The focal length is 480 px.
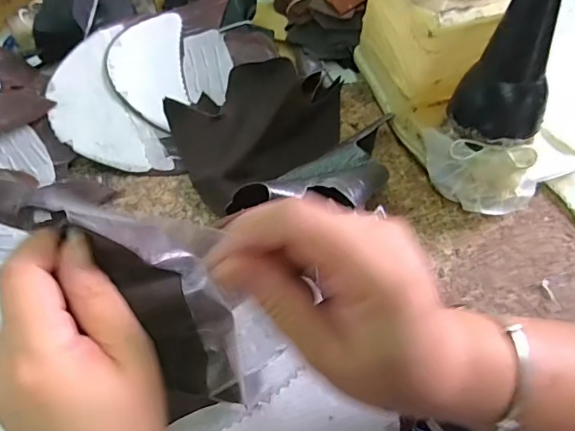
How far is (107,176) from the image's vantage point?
460 millimetres

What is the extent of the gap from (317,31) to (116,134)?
0.823ft

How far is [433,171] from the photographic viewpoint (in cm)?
45.0

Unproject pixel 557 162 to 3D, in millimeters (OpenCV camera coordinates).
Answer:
(239, -46, 468)

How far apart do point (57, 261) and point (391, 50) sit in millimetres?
369

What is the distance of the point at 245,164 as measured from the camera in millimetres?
450

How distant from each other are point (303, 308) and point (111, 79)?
37.7 cm

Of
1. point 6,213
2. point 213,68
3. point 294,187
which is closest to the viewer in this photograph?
point 294,187

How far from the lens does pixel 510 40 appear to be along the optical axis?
386 millimetres

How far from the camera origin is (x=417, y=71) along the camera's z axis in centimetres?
42.6

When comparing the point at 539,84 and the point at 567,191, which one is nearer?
the point at 539,84

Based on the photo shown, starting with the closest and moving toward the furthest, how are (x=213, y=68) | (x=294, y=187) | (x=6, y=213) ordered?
(x=294, y=187) < (x=6, y=213) < (x=213, y=68)

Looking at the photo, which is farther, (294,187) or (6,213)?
(6,213)

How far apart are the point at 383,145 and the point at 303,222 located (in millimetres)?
330

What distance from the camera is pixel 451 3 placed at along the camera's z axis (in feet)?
1.307

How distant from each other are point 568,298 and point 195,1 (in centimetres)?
47.6

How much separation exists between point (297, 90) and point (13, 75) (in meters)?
0.291

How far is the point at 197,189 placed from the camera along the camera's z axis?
1.493ft

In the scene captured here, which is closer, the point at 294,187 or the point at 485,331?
the point at 485,331

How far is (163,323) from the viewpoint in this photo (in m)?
0.218

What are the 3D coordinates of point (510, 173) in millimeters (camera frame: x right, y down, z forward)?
(178, -32, 417)

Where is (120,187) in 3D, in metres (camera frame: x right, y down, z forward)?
(-0.162, -0.026, 0.455)

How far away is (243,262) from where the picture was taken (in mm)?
181
